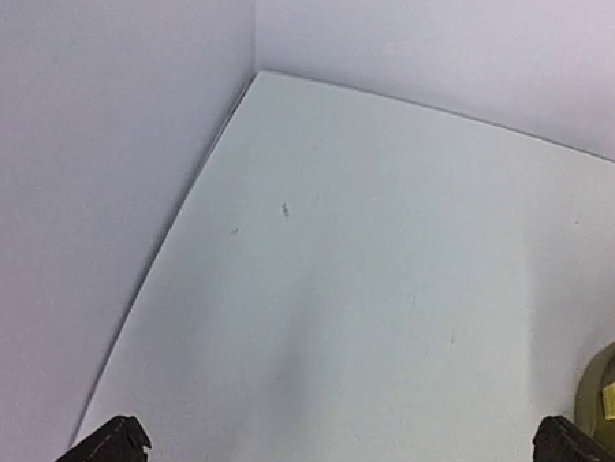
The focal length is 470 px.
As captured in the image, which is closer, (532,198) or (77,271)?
(77,271)

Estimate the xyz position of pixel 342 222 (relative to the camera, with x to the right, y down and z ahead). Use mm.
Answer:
(31, -8, 414)

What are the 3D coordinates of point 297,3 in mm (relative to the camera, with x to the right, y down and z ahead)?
(-14, -251, 475)

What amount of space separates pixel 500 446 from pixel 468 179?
0.26 m

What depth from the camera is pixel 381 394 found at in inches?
12.75

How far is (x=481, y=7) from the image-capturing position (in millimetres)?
421

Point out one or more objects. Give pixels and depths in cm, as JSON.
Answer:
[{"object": "table", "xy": [369, 272], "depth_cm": 38.5}]

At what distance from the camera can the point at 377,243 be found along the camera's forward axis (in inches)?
15.82

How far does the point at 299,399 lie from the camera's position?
12.56 inches

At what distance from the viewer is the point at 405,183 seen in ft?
1.46

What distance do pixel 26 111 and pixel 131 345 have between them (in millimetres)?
199

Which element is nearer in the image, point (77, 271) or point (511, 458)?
point (77, 271)

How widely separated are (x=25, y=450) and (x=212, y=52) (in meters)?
0.36

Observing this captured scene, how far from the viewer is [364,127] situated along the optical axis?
48.9 centimetres

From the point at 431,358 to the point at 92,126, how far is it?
11.34 inches

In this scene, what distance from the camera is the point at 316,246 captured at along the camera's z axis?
0.40m

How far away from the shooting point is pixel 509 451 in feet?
0.98

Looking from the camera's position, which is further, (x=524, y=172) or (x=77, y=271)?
(x=524, y=172)
